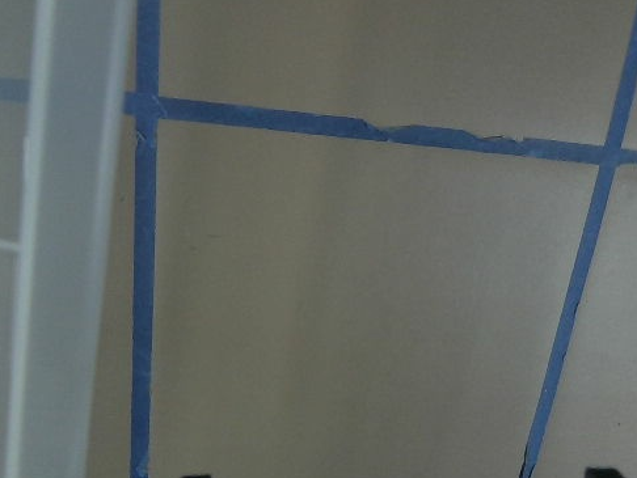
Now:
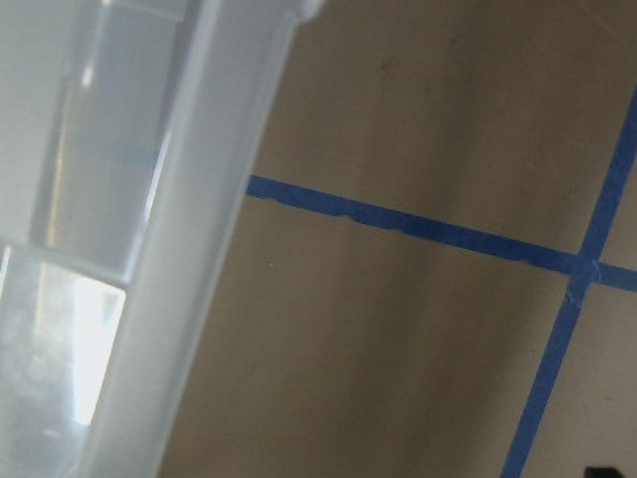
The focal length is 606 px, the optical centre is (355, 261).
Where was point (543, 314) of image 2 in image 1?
[119, 160]
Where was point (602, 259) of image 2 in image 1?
[162, 93]
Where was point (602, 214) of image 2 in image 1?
[144, 44]
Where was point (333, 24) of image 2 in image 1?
out of view
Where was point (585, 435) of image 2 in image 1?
[201, 276]
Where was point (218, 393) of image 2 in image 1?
out of view
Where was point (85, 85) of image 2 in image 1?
out of view
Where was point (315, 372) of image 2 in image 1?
out of view
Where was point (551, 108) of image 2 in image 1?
out of view
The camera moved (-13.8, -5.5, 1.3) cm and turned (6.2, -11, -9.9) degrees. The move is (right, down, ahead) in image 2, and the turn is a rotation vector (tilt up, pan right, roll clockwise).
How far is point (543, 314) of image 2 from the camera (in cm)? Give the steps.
Same point in image 1: (119, 160)
Lens distortion: small
Without the rotation = (119, 160) rotated by (-6.2, 11, 9.9) degrees = (261, 203)
Shift in x = 261 - 543 = -282 px
Pixels from centre = 261 - 355 = -94 px
Depth = (focal length * move right - pixels from centre * move ahead) / shift = (606 * (-13.8) - (-94) * 1.3) / (-282) = (-8362.8 - (-122.2)) / (-282) = -8240.6 / (-282) = 29.2 cm
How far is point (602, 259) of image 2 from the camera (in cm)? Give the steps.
Same point in image 1: (162, 93)
Lens distortion: small
Without the rotation = (162, 93) rotated by (-6.2, 11, 9.9) degrees = (311, 148)
Shift in x = 311 - 602 = -291 px
Pixels from centre = 311 - 355 = -44 px
Depth = (focal length * move right - pixels from centre * move ahead) / shift = (606 * (-13.8) - (-44) * 1.3) / (-291) = (-8362.8 - (-57.2)) / (-291) = -8305.6 / (-291) = 28.5 cm
